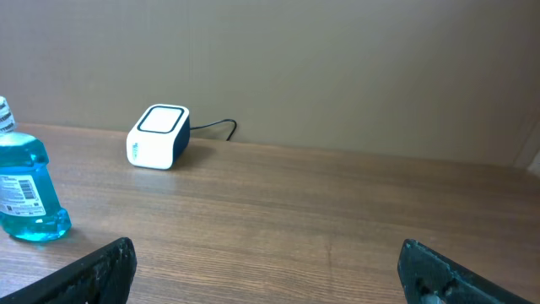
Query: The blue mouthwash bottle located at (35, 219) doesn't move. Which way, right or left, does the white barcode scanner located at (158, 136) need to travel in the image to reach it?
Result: left
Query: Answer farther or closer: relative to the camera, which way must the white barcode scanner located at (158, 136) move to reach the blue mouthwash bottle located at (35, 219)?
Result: closer
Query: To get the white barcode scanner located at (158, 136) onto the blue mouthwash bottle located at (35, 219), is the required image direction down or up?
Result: down
